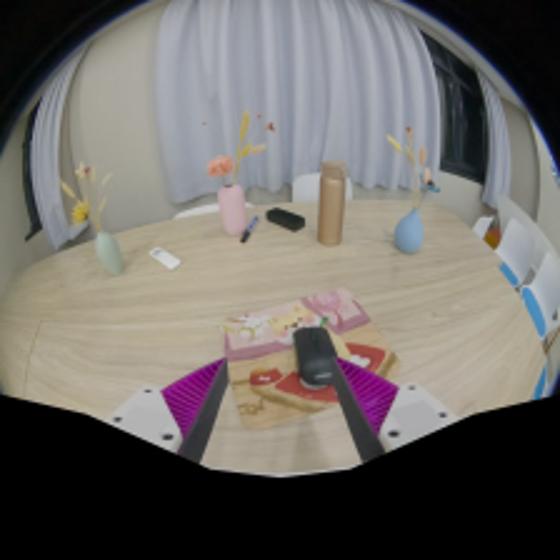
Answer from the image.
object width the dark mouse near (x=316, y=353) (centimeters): 4.9
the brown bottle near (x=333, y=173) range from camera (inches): 17.0
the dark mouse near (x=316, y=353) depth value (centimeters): 28.9
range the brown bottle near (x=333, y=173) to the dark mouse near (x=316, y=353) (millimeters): 370
